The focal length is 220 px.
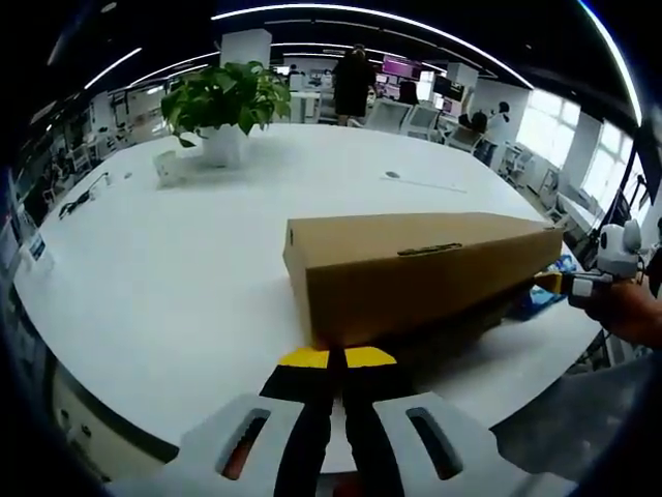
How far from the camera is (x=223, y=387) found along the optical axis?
0.543 feet

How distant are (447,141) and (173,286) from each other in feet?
10.350

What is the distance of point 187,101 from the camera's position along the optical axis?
1.078 ft

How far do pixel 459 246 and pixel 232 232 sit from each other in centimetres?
33.5

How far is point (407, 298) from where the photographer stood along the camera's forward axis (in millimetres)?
101

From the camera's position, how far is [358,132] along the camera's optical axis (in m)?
0.935

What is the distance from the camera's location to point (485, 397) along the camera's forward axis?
171 mm

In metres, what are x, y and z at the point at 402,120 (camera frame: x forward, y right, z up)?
(1.948, 0.666, 1.314)

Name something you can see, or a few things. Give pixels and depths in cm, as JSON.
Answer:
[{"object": "potted plant", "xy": [222, 103], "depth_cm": 36.6}, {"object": "brown cardboard shoe box", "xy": [413, 275], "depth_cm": 9.8}, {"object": "white table", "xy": [155, 269], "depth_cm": 25.2}]

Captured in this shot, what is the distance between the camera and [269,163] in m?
0.552

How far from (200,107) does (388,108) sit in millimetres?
1934

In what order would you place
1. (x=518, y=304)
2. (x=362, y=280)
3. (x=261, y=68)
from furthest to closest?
1. (x=261, y=68)
2. (x=518, y=304)
3. (x=362, y=280)

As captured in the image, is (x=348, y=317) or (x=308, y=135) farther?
(x=308, y=135)

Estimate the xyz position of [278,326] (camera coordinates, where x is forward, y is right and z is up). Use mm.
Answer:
(230, -68, -91)

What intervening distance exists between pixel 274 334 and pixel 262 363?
37mm

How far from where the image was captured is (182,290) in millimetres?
239

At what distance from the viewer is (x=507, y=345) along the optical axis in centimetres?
22.2

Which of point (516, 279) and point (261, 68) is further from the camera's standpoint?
point (261, 68)
